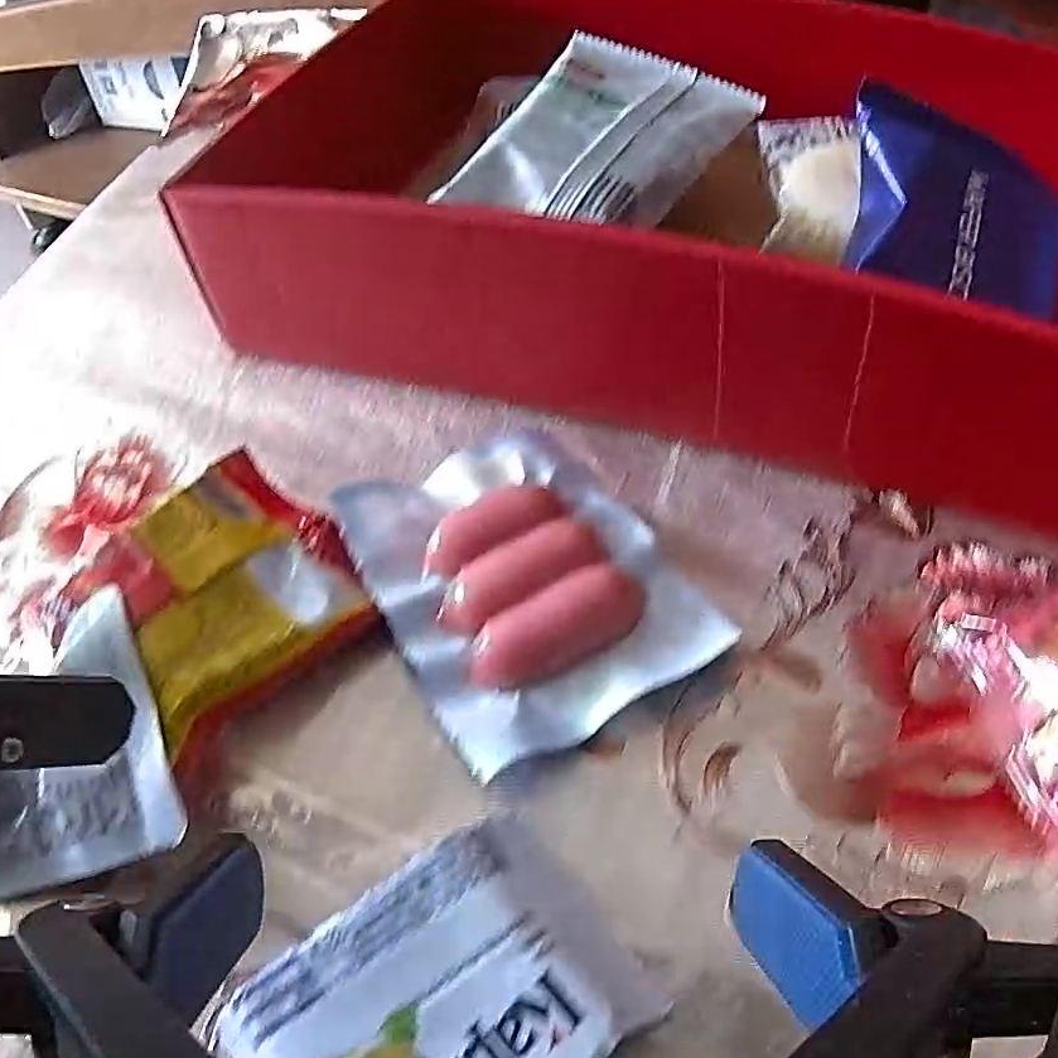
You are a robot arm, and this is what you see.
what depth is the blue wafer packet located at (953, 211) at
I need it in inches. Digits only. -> 8.6
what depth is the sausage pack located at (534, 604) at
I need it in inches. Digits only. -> 8.6
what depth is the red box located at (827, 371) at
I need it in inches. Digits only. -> 8.2
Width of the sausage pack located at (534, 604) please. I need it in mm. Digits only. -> 68
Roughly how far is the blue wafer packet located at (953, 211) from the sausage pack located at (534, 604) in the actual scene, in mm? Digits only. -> 161
